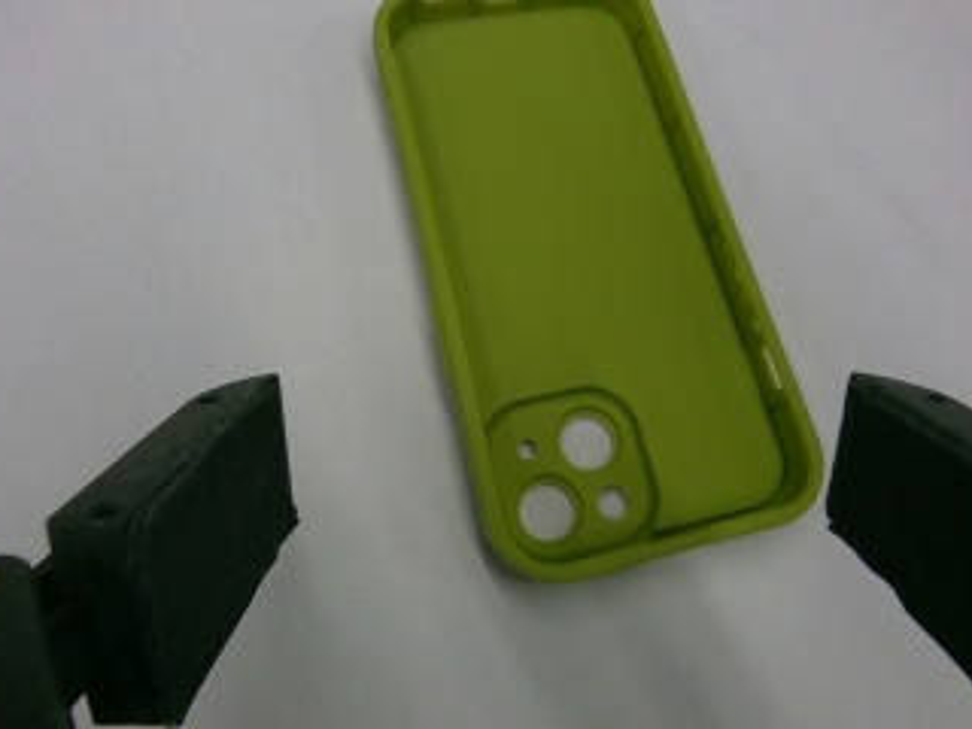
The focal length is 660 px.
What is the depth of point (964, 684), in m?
0.147
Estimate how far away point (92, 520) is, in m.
0.061
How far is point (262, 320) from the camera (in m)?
0.153
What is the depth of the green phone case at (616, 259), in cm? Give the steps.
Real span ≈ 7.8 cm
Endpoints: (432, 301), (737, 233)
Apparent span = √((737 − 432)² + (301 − 233)²) = 312 px
Distance from the camera = focal length × real span / apparent span = 660 × 7.8 / 312 = 16.5 cm
